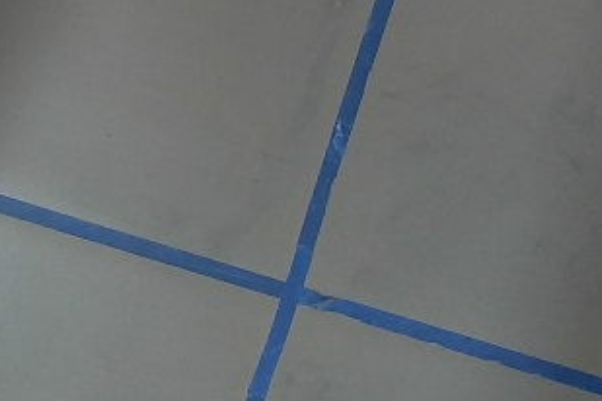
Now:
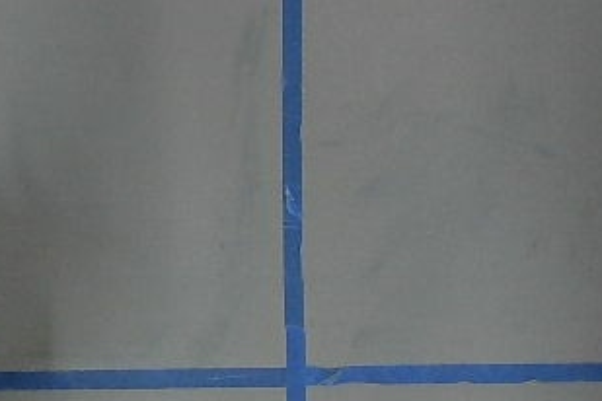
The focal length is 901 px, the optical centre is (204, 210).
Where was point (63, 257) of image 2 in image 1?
[120, 121]
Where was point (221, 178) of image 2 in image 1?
[283, 95]
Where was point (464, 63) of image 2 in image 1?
[534, 61]
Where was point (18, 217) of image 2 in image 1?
[91, 71]
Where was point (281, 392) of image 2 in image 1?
[274, 301]
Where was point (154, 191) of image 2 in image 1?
[220, 88]
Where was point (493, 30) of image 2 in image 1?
[571, 40]
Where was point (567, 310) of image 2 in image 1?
[548, 310]
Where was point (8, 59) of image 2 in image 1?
out of view
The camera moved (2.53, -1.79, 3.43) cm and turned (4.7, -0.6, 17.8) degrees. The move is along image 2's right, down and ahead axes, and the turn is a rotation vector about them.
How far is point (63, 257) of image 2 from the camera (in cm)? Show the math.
Match in image 1: (120, 121)
Lens distortion: small
Without the rotation = (120, 121) rotated by (-4.7, 0.6, -17.8) degrees = (118, 222)
Parallax in x = 118 - 63 = 55 px
Pixels from centre = 118 - 204 = -86 px
Depth = (focal length · move right - pixels from centre · move ahead) / parallax = (901 · 2.53 - (-86) · 3.43) / 55 = (2279.53 - (-294.98)) / 55 = 2574.51 / 55 = 46.8 cm
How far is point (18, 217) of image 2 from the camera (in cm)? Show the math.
Match in image 1: (91, 71)
Lens distortion: small
Without the rotation = (91, 71) rotated by (-4.7, 0.6, -17.8) degrees = (76, 184)
Parallax in x = 76 - 18 = 58 px
Pixels from centre = 76 - 204 = -128 px
Depth = (focal length · move right - pixels from centre · move ahead) / parallax = (901 · 2.53 - (-128) · 3.43) / 58 = (2279.53 - (-439.04)) / 58 = 2718.57 / 58 = 46.9 cm
